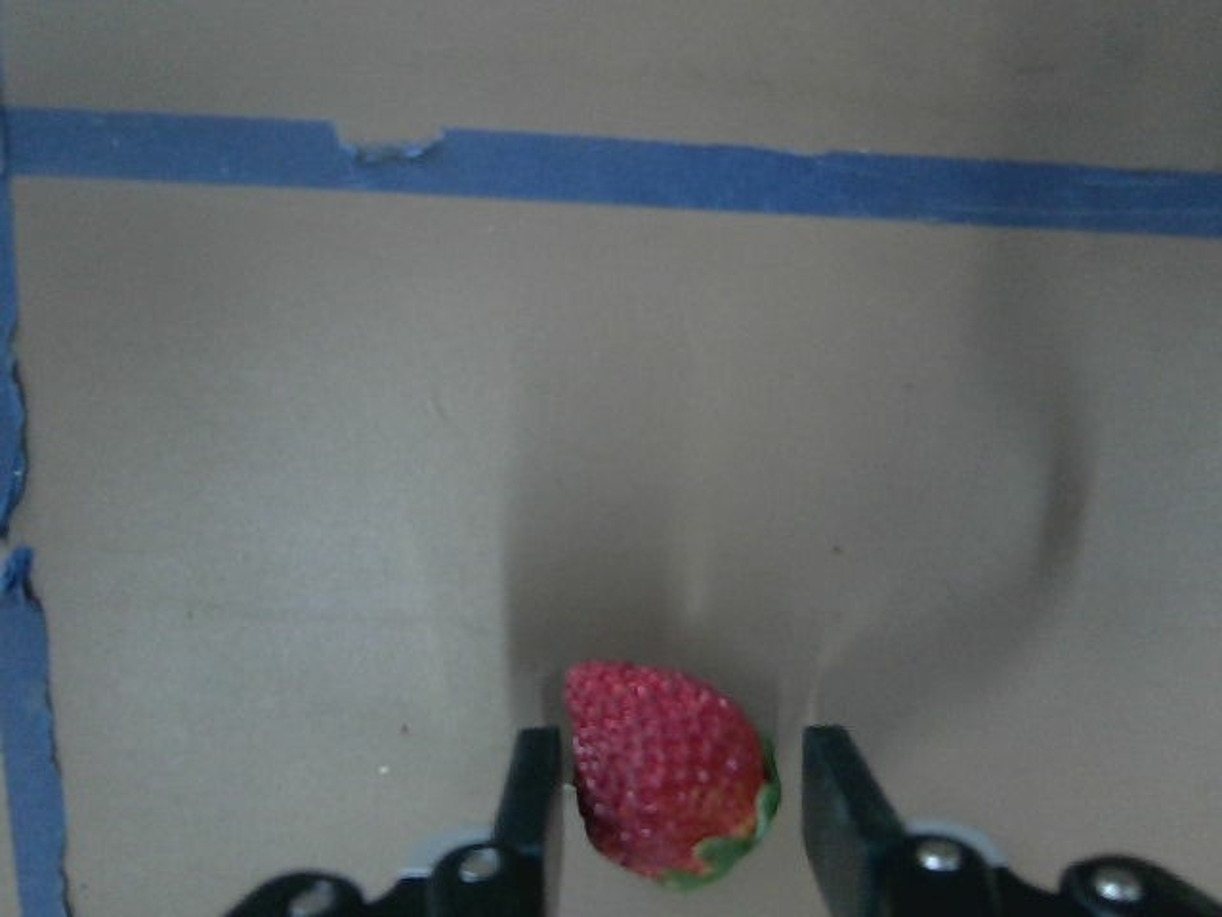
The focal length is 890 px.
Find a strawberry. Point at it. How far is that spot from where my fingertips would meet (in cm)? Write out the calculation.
Where the fingertips would meet: at (680, 780), depth ≈ 16.0 cm
Strawberry: at (676, 772), depth ≈ 13.3 cm
Ahead = object depth − fingertip depth = 13.3 − 16.0 = -2.7 cm
Right of the fingertips ≈ -0.3 cm
Down from the fingertips ≈ -1.1 cm
Total distance = √(ahead² + right² + down²) = √((-2.7)² + (-0.3)² + (-1.1)²) = 2.9 cm
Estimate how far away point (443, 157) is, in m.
0.14
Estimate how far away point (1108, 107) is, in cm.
13.8
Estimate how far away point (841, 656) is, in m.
0.16
